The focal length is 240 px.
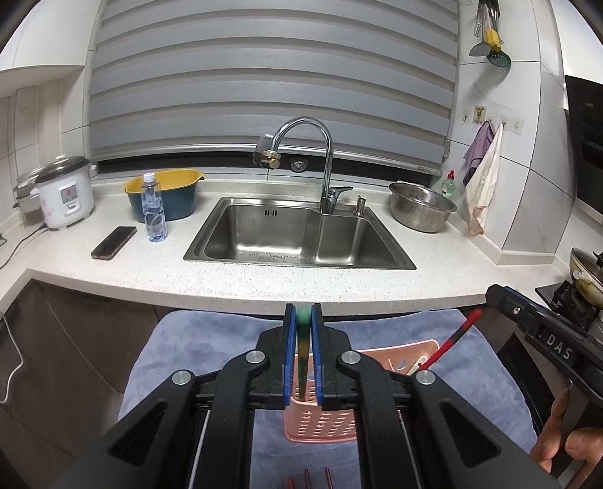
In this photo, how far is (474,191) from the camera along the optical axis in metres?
0.688

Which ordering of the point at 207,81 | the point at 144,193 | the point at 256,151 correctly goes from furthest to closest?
the point at 207,81, the point at 256,151, the point at 144,193

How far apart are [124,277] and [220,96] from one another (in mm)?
724

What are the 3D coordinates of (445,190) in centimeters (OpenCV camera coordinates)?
(61.2, -23.2, 88.1)

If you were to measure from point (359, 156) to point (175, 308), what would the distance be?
33.26 inches

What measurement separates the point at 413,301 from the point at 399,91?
2.744 feet

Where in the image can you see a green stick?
(303,354)

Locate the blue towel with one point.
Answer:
(208, 346)

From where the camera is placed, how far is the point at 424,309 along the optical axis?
487 millimetres

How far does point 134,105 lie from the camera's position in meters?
0.707

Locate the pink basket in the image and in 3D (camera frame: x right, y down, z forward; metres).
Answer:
(322, 424), at (0.024, 0.204, 0.218)

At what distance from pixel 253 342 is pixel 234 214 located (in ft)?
1.834

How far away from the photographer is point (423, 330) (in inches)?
17.48

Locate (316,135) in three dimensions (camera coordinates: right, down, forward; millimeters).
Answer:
(59, -428, 879)

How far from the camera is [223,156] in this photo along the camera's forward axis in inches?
35.91

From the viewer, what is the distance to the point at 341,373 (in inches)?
2.75

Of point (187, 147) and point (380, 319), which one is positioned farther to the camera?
point (187, 147)

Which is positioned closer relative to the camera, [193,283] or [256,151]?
[193,283]

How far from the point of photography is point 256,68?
71.8cm

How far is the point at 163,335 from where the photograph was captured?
384mm
